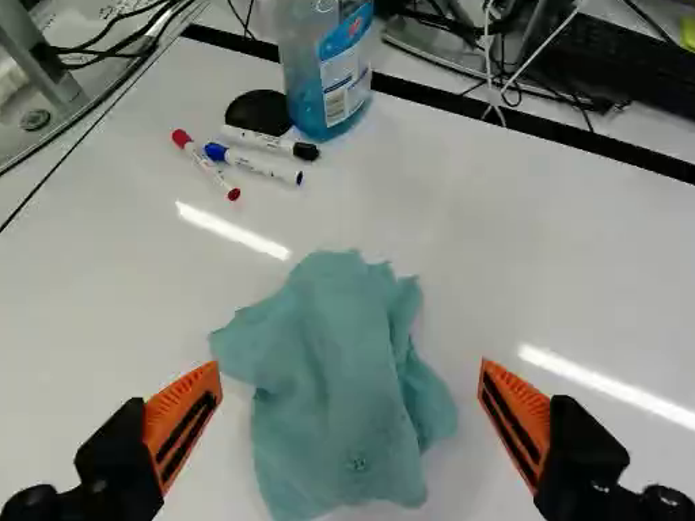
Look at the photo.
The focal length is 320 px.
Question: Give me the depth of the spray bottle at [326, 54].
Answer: The depth is 321 mm.

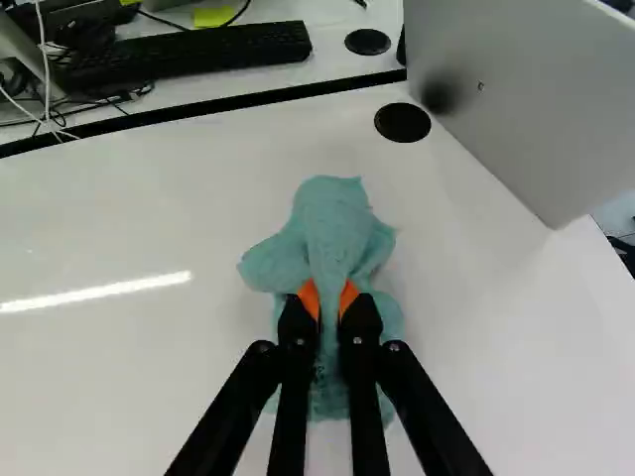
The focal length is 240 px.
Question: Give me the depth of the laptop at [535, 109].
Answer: The depth is 234 mm.

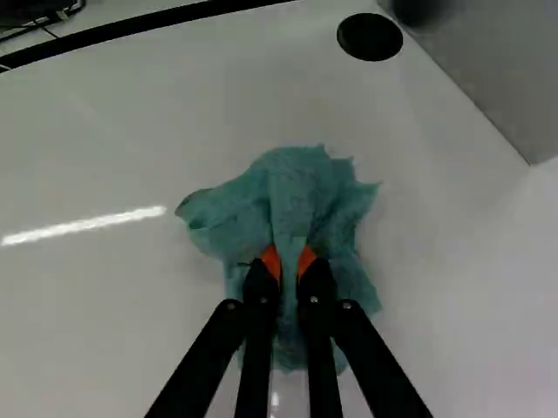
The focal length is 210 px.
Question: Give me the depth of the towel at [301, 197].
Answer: The depth is 156 mm.

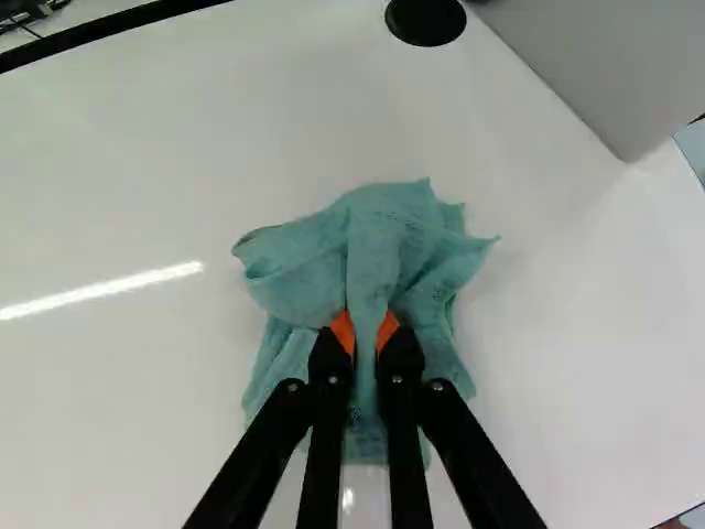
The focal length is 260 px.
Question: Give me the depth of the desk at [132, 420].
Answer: The depth is 189 mm.

